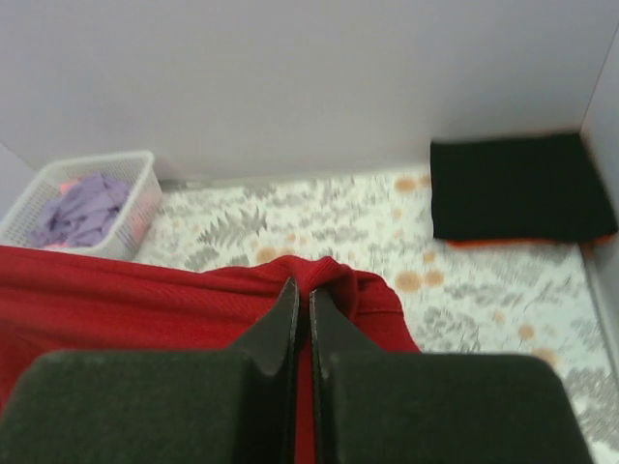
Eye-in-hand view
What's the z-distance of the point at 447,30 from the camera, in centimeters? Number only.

53.3

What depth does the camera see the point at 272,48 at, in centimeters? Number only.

59.8

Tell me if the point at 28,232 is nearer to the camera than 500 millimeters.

Nope

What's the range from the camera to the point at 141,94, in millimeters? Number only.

714

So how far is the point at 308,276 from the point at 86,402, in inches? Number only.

4.0

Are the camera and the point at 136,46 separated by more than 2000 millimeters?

Nope

